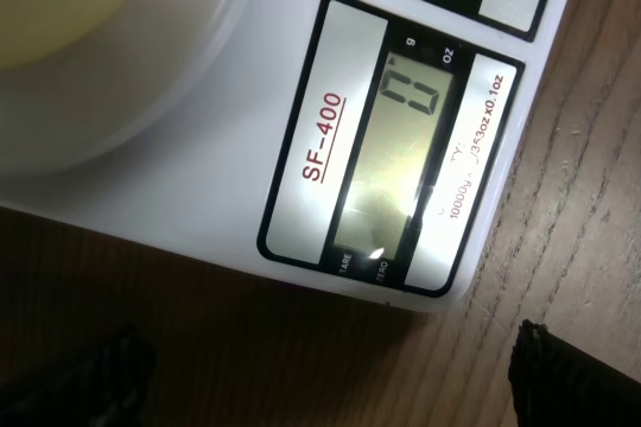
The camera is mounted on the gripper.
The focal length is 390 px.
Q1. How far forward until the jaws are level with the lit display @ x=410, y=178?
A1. ~2.6 centimeters

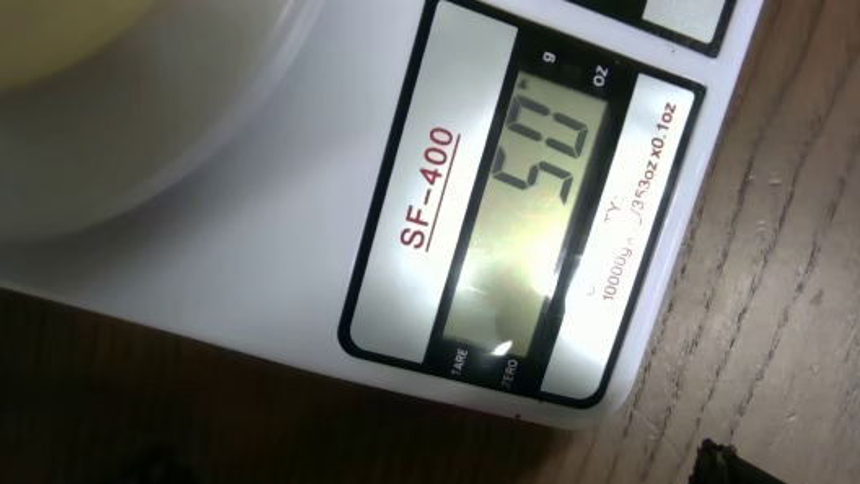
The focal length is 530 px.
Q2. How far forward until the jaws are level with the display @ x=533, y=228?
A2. ~2.7 centimeters

